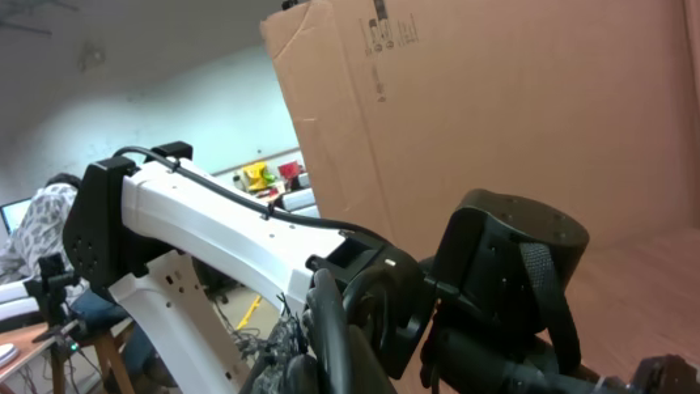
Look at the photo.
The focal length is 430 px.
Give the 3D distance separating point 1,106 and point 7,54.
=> 43 centimetres
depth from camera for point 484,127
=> 87 centimetres
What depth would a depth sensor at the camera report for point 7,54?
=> 329 centimetres
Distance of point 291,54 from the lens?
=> 85 centimetres
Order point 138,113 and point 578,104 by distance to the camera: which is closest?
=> Point 578,104
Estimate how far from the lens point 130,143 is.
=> 348 centimetres
